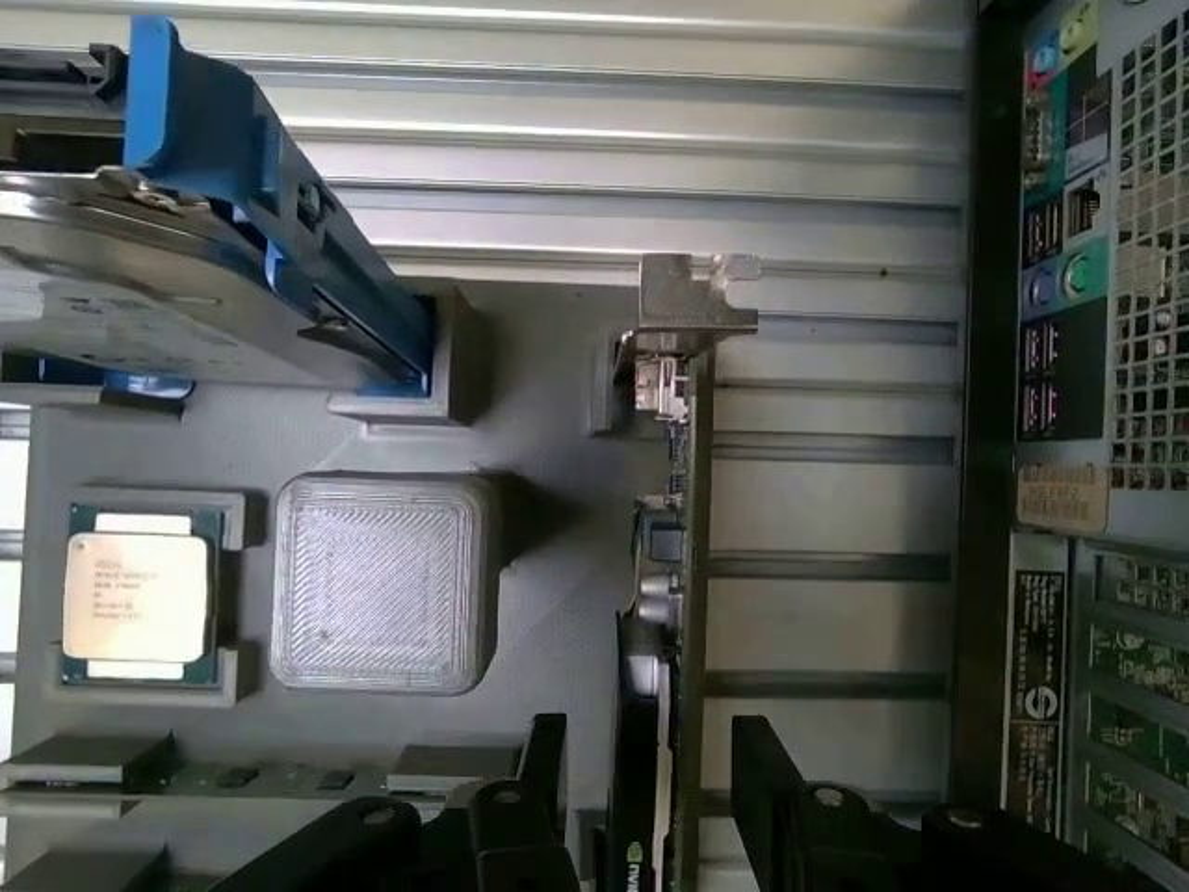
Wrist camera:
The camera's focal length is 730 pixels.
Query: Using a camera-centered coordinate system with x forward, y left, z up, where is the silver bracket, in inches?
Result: (4.6, -0.6, 1.0)
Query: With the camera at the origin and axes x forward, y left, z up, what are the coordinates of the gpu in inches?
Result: (6.5, -0.7, -0.8)
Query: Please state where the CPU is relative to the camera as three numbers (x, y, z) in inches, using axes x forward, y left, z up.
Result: (8.5, 5.3, -1.6)
